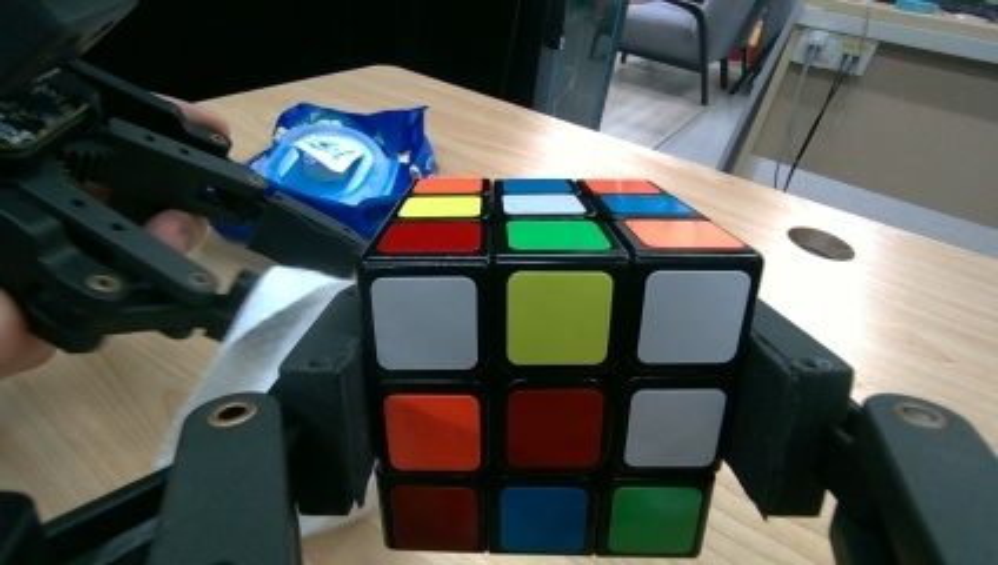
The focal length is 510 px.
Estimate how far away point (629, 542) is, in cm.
8.3
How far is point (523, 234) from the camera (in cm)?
7.3
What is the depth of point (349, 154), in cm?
35.9
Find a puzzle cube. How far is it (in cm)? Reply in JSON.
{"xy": [554, 354], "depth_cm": 7.1}
